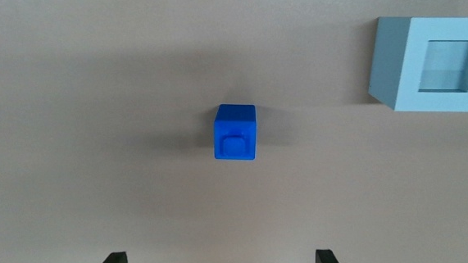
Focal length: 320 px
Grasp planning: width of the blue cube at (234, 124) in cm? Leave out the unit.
4.5
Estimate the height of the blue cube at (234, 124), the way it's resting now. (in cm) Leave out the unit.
7.7
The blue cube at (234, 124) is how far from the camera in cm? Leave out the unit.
34.1
